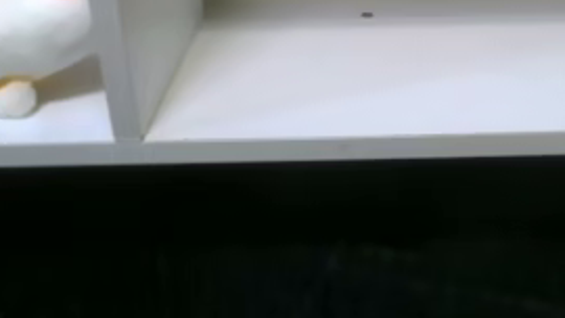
**Question:** Estimate the camera's range to pixel 440,233.
1. 0.378m 2. 0.697m 3. 0.205m
**Answer:** 1

**Question:** What's the camera depth reading for pixel 143,134?
1. 0.138m 2. 0.324m 3. 0.090m 4. 0.212m
**Answer:** 2

**Question:** What distance is pixel 258,111 from the camera at?
1. 0.342m 2. 0.160m
**Answer:** 1

**Question:** Estimate the true distance between pixel 220,183 and pixel 258,111.
1. 0.196m 2. 0.105m
**Answer:** 2

**Question:** What distance separates pixel 371,306 from the camera?
1. 0.074m 2. 0.158m 3. 0.337m 4. 0.717m
**Answer:** 3

**Question:** How much distance lies between pixel 143,134 and pixel 38,298, point to point?
1. 0.108m 2. 0.050m 3. 0.011m 4. 0.023m
**Answer:** 1

**Question:** Please compute the straight-line distance between pixel 440,233 and pixel 132,36.
1. 0.578m 2. 0.112m 3. 0.194m 4. 0.335m
**Answer:** 3

**Question:** how about pixel 132,36, is it farther than 0.1m from the camera
1. No 2. Yes
**Answer:** 2

